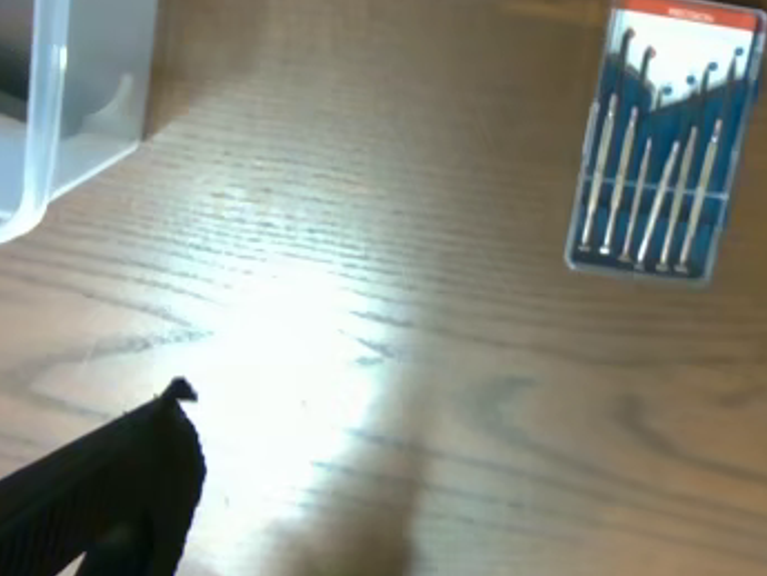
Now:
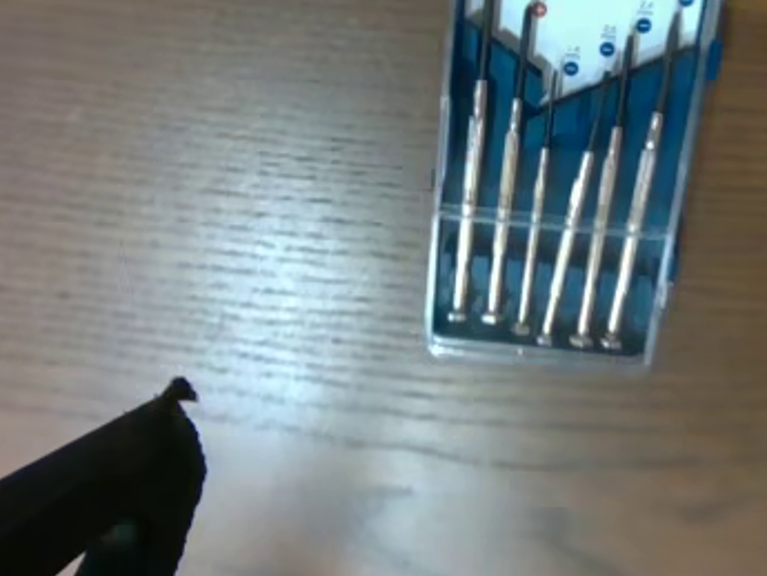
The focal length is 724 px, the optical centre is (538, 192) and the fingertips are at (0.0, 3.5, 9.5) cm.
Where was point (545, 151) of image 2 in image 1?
[650, 140]
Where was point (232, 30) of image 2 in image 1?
[458, 57]
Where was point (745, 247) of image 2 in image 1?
out of view
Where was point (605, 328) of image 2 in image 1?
[678, 258]
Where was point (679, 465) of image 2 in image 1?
[718, 363]
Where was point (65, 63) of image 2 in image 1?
[345, 73]
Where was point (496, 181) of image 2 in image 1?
[618, 158]
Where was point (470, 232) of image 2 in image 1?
[598, 191]
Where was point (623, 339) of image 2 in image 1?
[689, 266]
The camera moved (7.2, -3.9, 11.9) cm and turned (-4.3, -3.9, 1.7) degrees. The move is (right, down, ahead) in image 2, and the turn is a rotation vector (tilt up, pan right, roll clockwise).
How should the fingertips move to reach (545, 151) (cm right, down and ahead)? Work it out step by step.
Same point in image 1: (650, 140)
Lens distortion: small
Corrected for the turn = (650, 140) rotated by (4.3, 3.9, -1.7) degrees = (700, 80)
Shift in x = 700 - 545 = 155 px
Pixels from centre = 700 - 538 = 162 px
Depth = (focal length * move right - pixels from centre * move ahead) / shift = (724 * 7.2 - 162 * 11.9) / 155 = (5212.8 - 1927.8) / 155 = 3285 / 155 = 21.2 cm
Right of the camera = (x - centre x) * depth / focal length = (545 - 538) * 21.2 / 724 = 0.2 cm
Down from the camera = (y - centre y) * depth / focal length = (151 - 192) * 21.2 / 724 = -1.2 cm
From the fingertips = (right, down, depth) - fingertips = (0.2, -1.2, 21.2) - (0.0, 3.5, 9.5) = (0.2, -4.7, 11.7) cm
Would closing now pinch that exact spot? no
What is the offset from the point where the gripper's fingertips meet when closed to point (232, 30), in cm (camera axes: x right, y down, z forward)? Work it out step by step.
Same point in image 1: (458, 57)
Lens distortion: small
Corrected for the turn = (458, 57) rotated by (4.3, 3.9, -1.7) degrees = (502, 3)
Shift in x = 502 - 232 = 270 px
Pixels from centre = 502 - 538 = -36 px
Depth = (focal length * move right - pixels from centre * move ahead) / shift = (724 * 7.2 - (-36) * 11.9) / 270 = (5212.8 - (-428.4)) / 270 = 5641.2 / 270 = 20.9 cm
Right of the camera = (x - centre x) * depth / focal length = (232 - 538) * 20.9 / 724 = -8.8 cm
Down from the camera = (y - centre y) * depth / focal length = (30 - 192) * 20.9 / 724 = -4.7 cm
From the fingertips = (right, down, depth) - fingertips = (-8.8, -4.7, 20.9) - (0.0, 3.5, 9.5) = (-8.8, -8.2, 11.4) cm
Would closing now pinch that exact spot? no
